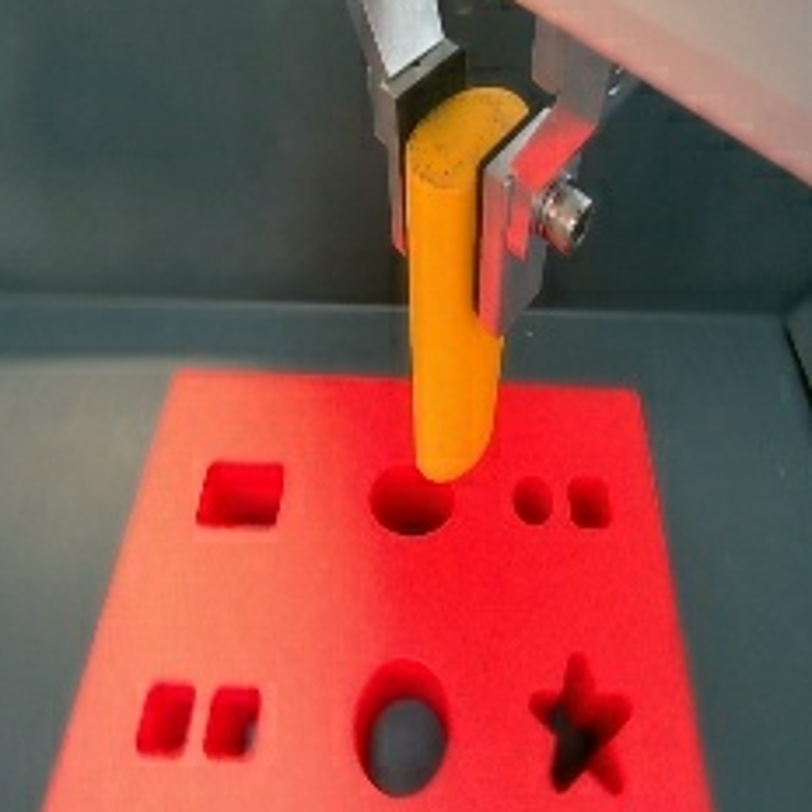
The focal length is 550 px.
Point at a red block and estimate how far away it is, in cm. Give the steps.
Location: (288, 575)
Opposite edges: (110, 596), (670, 596)
Span in the image = 670 - 110 = 560 px
Real span ≈ 22.5 cm
Depth = focal length * real span / span in the image = 550 * 22.5 / 560 = 22.1 cm
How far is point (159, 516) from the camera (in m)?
0.23
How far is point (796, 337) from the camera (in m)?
0.34
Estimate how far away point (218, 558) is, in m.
0.22
